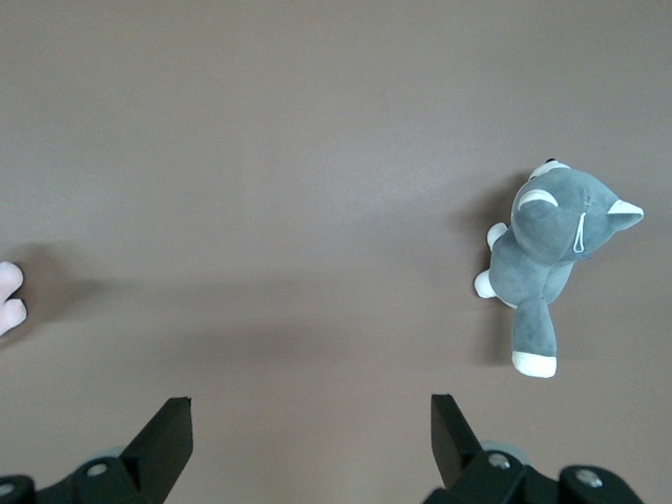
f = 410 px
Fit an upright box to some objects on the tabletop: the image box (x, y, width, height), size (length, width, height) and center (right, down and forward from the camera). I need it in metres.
1. gray plush toy: [475, 160, 169, 218], [0.256, 0.127, 0.153], [0.248, 0.015, 0.527] m

